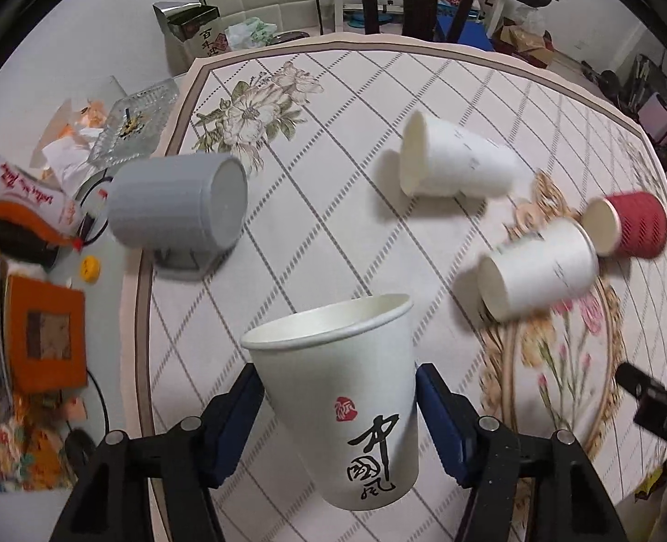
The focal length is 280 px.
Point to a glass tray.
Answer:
(134, 123)

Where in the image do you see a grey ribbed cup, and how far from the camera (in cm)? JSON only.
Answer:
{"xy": [176, 206], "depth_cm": 17.0}

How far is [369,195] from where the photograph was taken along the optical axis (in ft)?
0.794

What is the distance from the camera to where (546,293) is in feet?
0.532

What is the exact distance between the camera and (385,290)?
8.74 inches

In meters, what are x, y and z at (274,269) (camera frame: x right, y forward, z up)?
(-0.049, 0.232, 0.001)

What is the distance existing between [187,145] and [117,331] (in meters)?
0.221

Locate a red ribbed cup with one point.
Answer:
(629, 224)

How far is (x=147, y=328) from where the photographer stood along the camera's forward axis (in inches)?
8.95

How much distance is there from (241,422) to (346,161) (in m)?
0.233

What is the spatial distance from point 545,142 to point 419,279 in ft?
0.848

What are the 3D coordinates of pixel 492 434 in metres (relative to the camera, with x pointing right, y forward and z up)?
(0.045, 0.061, -0.045)

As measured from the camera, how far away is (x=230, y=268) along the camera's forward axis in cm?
23.5

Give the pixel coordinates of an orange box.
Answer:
[44, 330]

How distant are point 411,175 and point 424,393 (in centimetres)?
16.9

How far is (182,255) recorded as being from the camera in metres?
0.241

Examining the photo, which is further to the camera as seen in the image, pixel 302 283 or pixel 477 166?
pixel 302 283

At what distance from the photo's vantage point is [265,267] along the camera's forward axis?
233mm

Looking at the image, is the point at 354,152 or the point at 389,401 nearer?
the point at 389,401

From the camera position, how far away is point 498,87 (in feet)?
0.894

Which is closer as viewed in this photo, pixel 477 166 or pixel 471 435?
pixel 471 435
